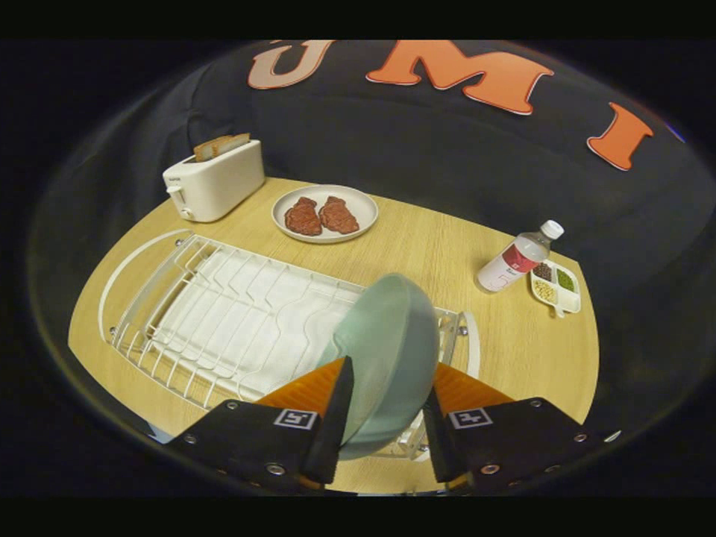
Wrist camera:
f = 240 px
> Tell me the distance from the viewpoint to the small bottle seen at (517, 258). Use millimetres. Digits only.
310
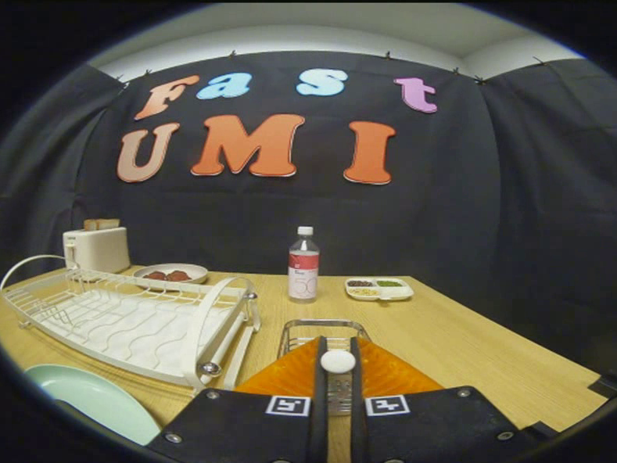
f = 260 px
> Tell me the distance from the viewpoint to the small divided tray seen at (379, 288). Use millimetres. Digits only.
600
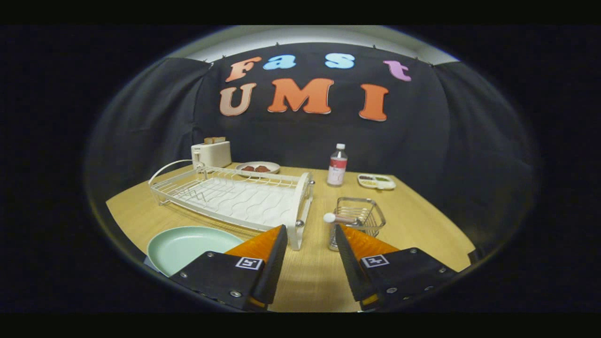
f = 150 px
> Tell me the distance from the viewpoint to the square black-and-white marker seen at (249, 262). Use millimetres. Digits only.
74
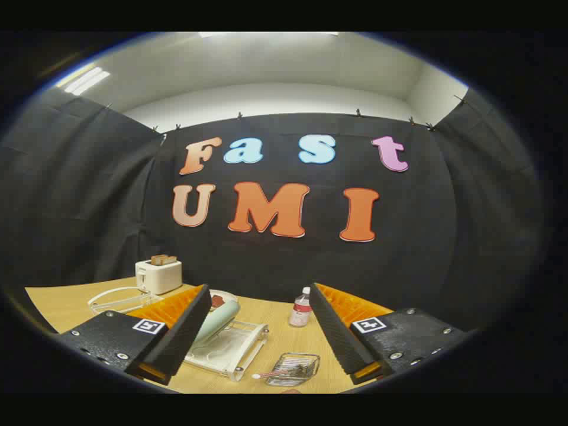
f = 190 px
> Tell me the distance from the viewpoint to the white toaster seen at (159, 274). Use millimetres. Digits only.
590
